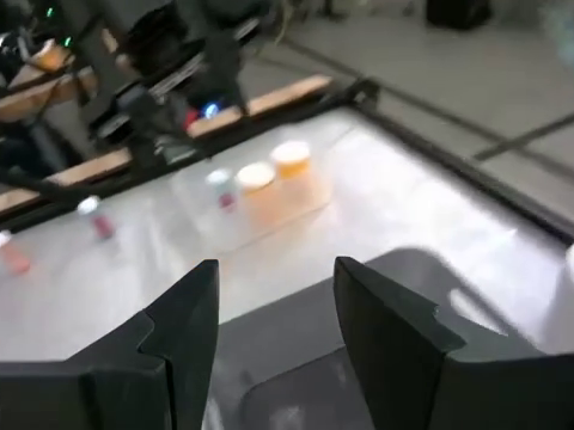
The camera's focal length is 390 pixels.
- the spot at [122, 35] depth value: 11.1 inches
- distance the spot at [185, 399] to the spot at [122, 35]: 11.5 inches
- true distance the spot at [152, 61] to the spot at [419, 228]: 12.2 inches
